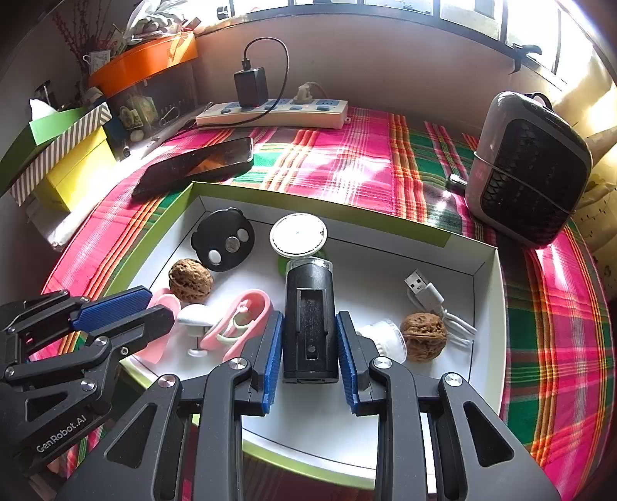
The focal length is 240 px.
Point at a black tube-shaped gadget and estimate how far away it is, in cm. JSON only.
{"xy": [309, 338], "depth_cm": 10.3}
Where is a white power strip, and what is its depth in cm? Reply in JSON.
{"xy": [328, 113], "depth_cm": 28.7}
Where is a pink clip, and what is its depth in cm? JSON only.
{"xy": [245, 320], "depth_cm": 13.1}
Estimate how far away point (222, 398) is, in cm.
6.1
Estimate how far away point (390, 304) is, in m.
0.14
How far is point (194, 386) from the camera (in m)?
0.07
